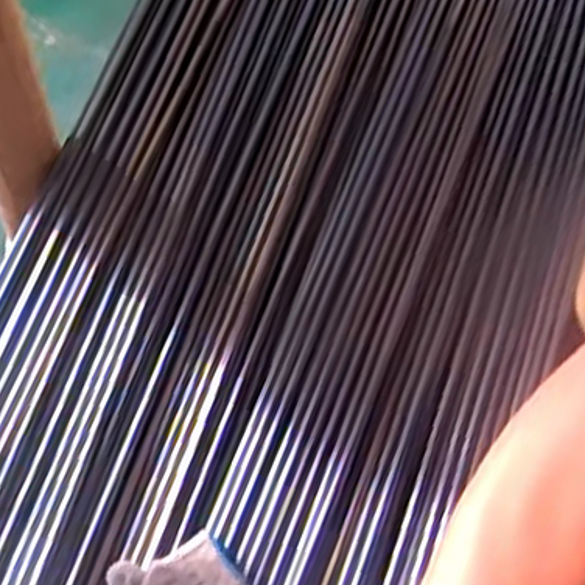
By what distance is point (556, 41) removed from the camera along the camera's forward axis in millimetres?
1132

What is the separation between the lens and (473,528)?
0.43 meters

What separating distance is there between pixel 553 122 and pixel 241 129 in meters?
0.34

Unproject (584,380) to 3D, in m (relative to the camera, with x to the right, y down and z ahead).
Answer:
(0.119, 0.036, 0.431)

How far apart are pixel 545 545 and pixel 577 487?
1.00 inches

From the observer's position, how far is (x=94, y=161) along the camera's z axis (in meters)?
1.07

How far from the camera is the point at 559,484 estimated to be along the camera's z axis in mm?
407

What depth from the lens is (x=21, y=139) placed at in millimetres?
1018

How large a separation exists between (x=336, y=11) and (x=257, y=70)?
0.11m

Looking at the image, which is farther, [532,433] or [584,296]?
[584,296]

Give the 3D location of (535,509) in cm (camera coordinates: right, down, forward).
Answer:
(9.5, 8.5, 40.8)

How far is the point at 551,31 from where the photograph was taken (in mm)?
1131

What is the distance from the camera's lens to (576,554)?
0.40 meters

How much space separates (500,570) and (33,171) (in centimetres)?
76.8

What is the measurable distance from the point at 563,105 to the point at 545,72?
42 millimetres

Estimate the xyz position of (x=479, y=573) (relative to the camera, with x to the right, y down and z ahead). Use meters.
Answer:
(0.074, 0.111, 0.410)

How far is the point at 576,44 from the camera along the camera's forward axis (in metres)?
1.13

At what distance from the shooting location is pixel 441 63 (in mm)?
1192

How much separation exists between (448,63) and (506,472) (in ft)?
2.71
